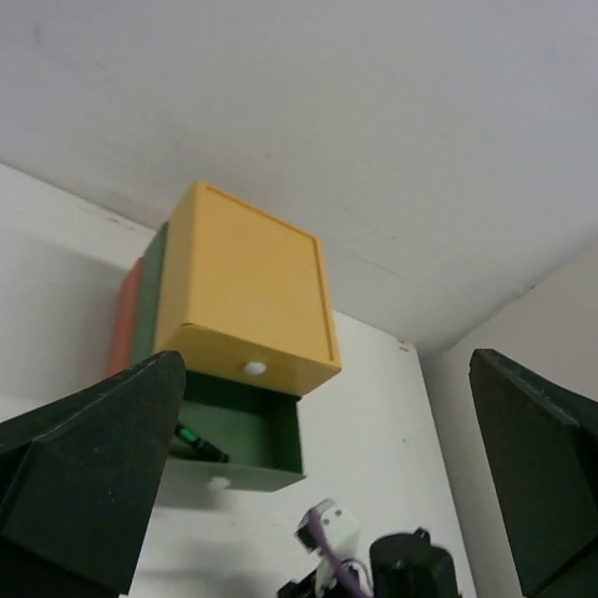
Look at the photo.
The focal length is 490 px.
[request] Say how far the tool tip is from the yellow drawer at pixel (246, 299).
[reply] 367mm
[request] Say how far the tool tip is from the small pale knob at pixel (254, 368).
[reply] 367mm
